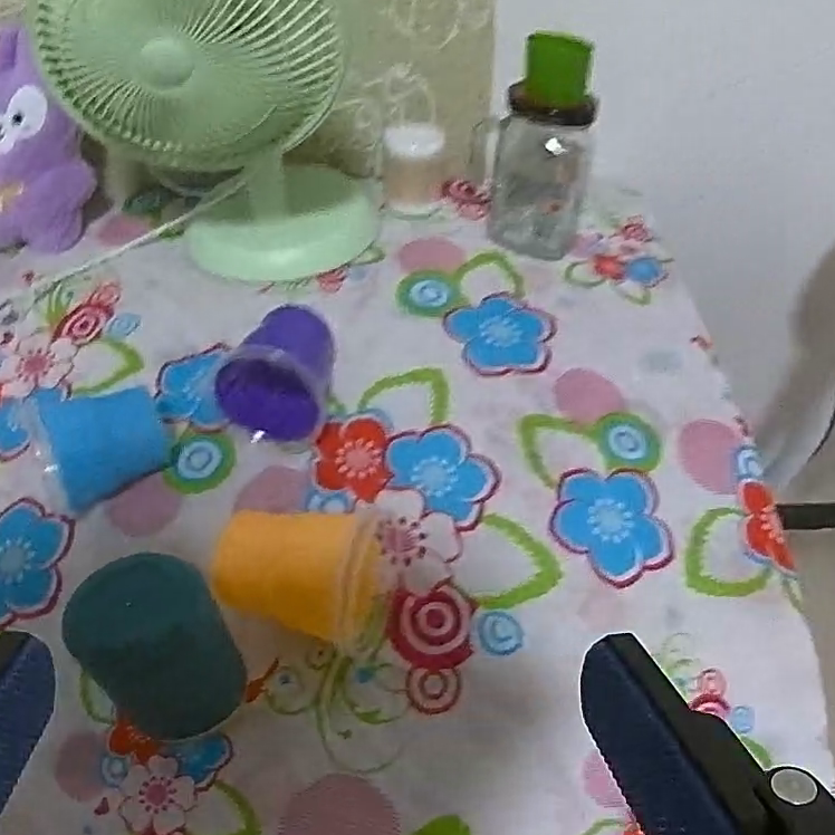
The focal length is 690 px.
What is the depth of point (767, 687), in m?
0.32
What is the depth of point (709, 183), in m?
0.62
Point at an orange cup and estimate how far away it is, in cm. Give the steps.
Pixel: (299, 570)
Opposite edges: (297, 512), (298, 630)
Size in the image = sqrt((298 - 297)^2 + (630 - 512)^2) = 118 px
Physical size ≈ 5.9 cm
Depth = focal length * physical size / size in the image = 690 * 5.9 / 118 = 34.5 cm
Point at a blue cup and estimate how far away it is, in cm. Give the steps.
Pixel: (95, 444)
Opposite edges: (80, 396), (121, 489)
Size in the image = sqrt((121 - 80)^2 + (489 - 396)^2) = 102 px
Physical size ≈ 6.3 cm
Depth = focal length * physical size / size in the image = 690 * 6.3 / 102 = 42.6 cm
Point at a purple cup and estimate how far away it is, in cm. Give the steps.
Pixel: (256, 404)
Opposite edges: (265, 438), (283, 305)
Size in the image = sqrt((283 - 265)^2 + (438 - 305)^2) = 134 px
Physical size ≈ 8.9 cm
Depth = focal length * physical size / size in the image = 690 * 8.9 / 134 = 45.8 cm
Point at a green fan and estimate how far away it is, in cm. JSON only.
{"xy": [188, 31], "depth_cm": 35.5}
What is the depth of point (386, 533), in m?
0.41
